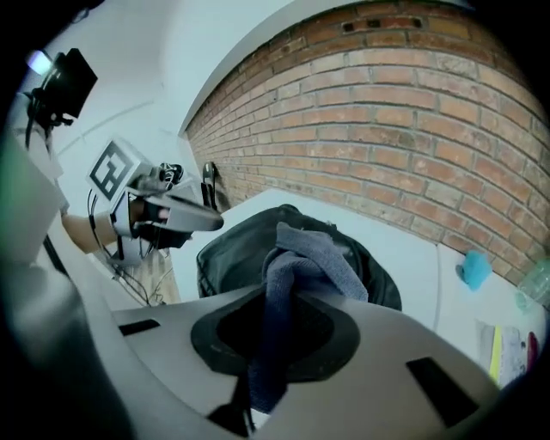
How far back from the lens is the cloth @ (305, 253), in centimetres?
Roughly 10.6 cm.
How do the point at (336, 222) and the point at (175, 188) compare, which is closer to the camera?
The point at (336, 222).
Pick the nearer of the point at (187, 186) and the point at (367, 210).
The point at (367, 210).
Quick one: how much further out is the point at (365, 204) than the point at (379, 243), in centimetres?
Roughly 8.4 cm.
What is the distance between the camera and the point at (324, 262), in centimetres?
Roughly 10.3 cm.
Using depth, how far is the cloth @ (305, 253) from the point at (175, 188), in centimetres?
Roughly 199.8 cm.
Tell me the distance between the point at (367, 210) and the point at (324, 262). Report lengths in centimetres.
Roughly 43.1 cm.
